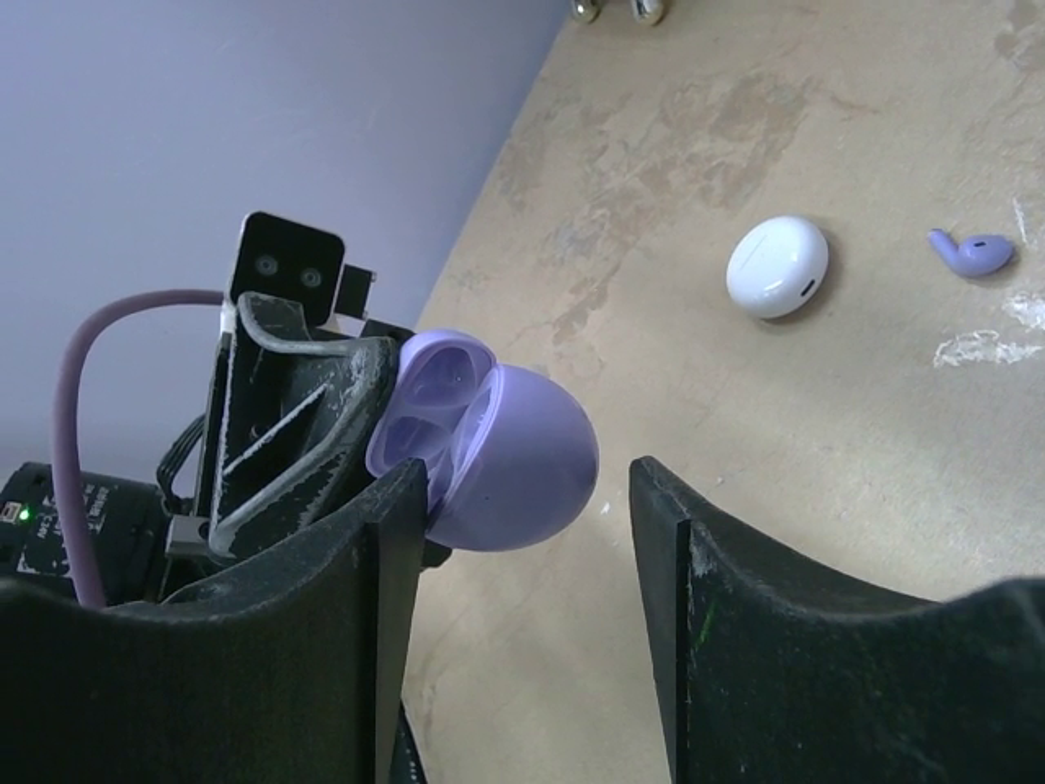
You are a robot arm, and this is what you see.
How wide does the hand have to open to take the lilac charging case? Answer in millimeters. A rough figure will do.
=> About 51 mm
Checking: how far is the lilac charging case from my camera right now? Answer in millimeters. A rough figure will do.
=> About 136 mm
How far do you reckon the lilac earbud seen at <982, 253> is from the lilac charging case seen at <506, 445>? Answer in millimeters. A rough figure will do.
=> About 205 mm
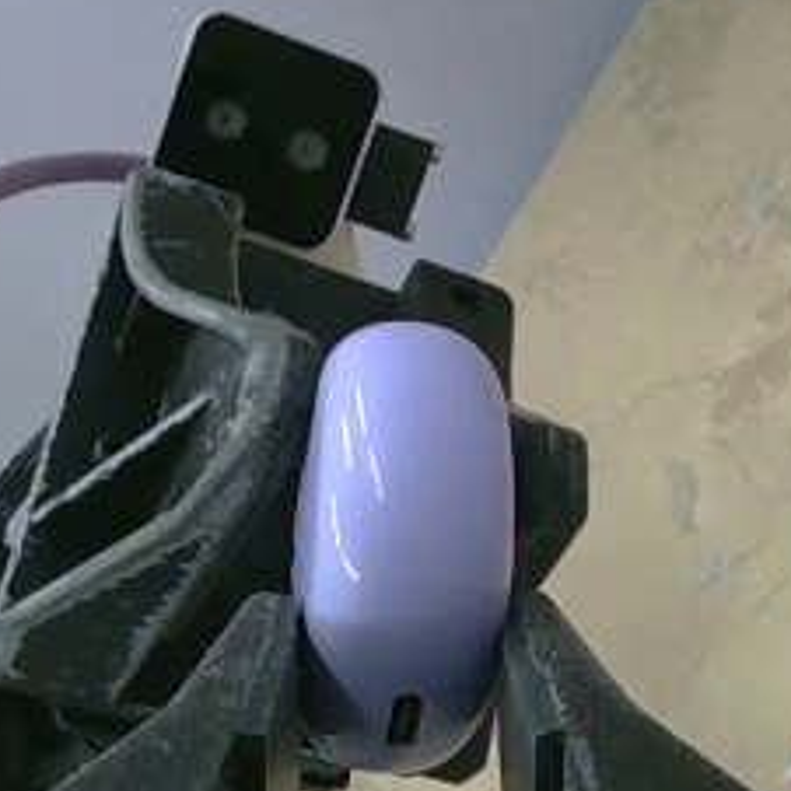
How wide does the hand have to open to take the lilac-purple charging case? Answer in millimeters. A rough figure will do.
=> About 22 mm
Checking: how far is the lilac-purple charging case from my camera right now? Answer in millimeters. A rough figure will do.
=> About 134 mm
